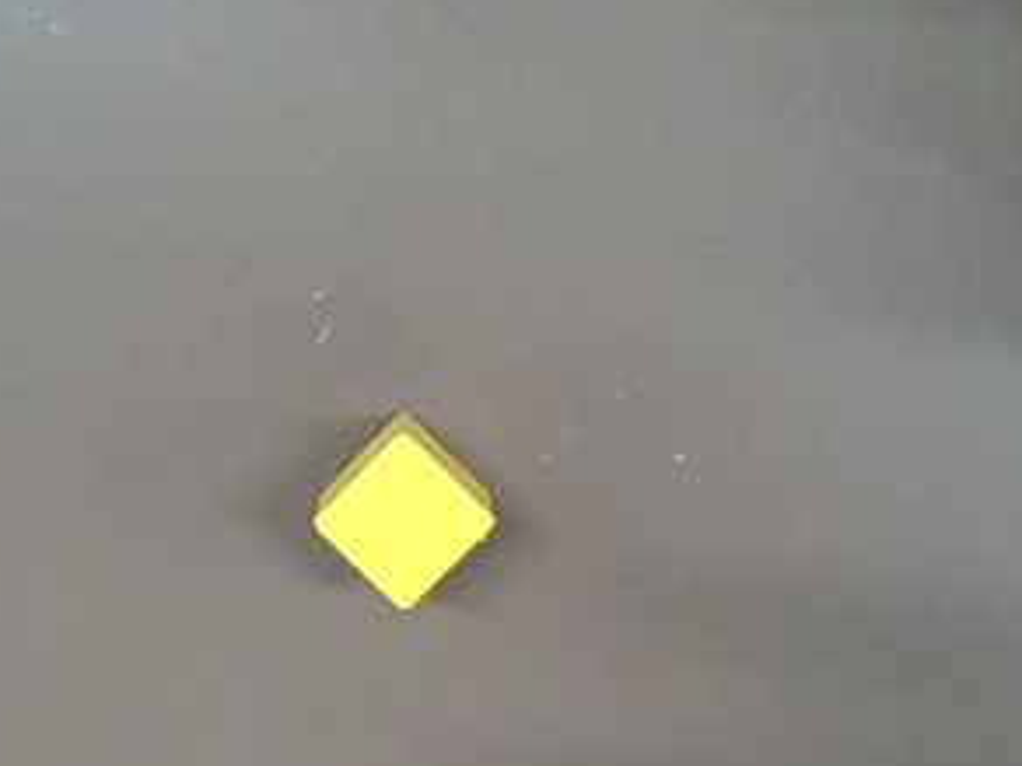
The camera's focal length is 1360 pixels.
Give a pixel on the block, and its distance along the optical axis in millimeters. x=407, y=512, 502 mm
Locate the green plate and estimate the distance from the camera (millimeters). I don't see a green plate.
